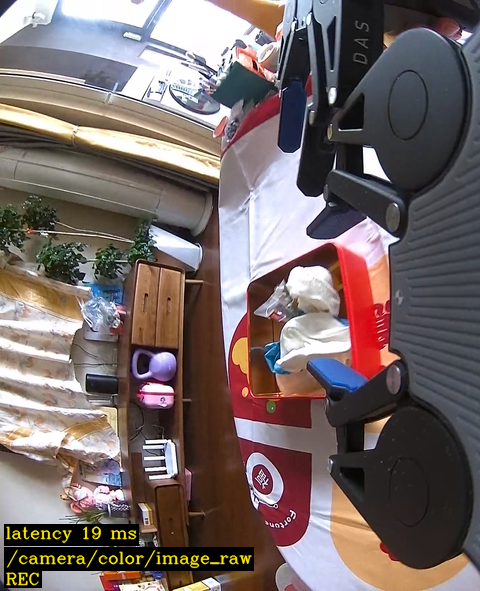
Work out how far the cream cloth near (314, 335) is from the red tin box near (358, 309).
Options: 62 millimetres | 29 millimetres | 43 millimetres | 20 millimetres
62 millimetres
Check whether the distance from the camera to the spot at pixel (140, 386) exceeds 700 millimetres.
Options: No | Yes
Yes
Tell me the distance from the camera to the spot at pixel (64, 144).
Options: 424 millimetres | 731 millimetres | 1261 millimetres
1261 millimetres
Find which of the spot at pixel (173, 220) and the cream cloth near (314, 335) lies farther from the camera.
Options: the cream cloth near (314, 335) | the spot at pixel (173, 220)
the spot at pixel (173, 220)
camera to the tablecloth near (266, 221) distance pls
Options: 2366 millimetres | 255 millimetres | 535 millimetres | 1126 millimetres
535 millimetres
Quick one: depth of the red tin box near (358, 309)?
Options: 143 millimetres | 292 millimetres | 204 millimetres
292 millimetres
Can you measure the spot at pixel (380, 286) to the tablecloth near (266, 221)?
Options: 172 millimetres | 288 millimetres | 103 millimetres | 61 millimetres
288 millimetres
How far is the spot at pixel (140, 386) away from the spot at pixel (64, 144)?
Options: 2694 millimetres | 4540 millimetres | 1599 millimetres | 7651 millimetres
1599 millimetres
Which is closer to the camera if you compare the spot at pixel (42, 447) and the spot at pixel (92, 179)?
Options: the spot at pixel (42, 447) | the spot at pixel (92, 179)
the spot at pixel (42, 447)
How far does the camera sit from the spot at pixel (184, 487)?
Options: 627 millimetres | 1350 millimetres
1350 millimetres
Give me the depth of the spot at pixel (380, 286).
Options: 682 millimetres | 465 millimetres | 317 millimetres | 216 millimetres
317 millimetres
